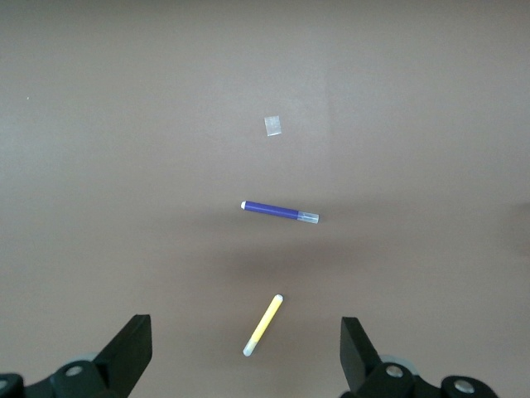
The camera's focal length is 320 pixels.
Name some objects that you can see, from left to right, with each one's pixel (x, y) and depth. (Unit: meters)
1. blue marker: [249, 206]; 0.550 m
2. clear tape piece: [272, 123]; 0.527 m
3. yellow marker: [277, 301]; 0.569 m

